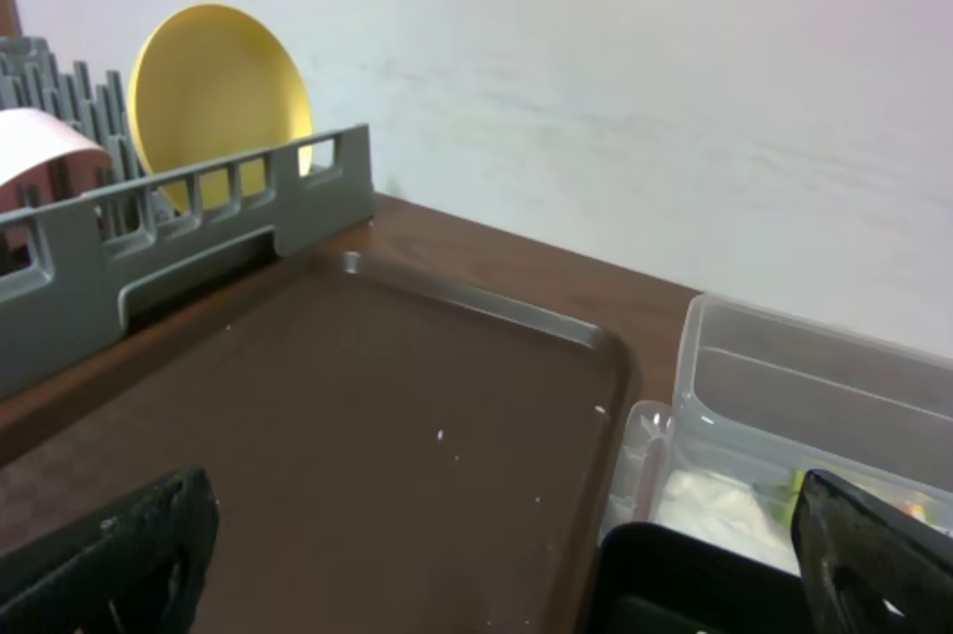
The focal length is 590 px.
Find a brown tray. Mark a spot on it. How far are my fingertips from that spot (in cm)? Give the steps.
Where the fingertips would meet: pixel (495, 521), depth ~ 9.5 cm
Brown tray: pixel (395, 410), depth ~ 37.5 cm
Ahead = object depth - fingertip depth = 37.5 - 9.5 = 28.0 cm
Right of the fingertips ~ -6.4 cm
Down from the fingertips ~ 3.2 cm
Straight-line distance = sqrt(ahead**2 + right**2 + down**2) = sqrt(28.0**2 + (-6.4)**2 + 3.2**2) = 28.9 cm
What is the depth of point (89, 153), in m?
0.396
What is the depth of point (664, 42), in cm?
53.2
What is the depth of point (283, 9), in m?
0.677
